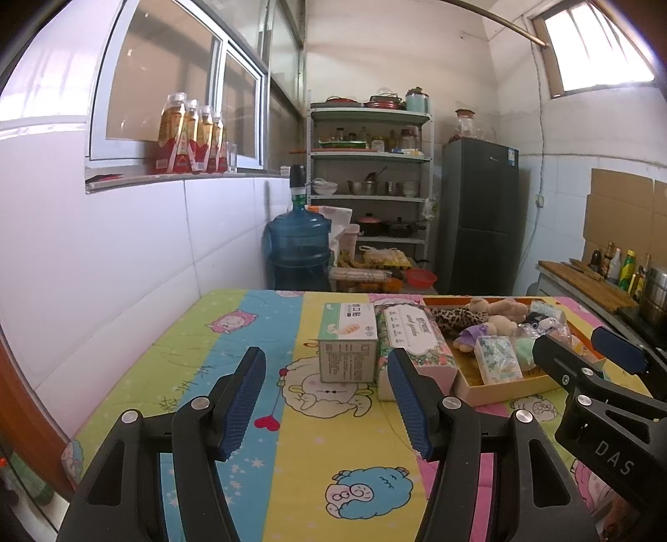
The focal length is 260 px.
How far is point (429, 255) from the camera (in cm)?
223.5
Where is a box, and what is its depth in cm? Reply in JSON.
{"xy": [348, 330], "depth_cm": 28.0}
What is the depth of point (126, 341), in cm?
30.2
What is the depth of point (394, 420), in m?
0.234
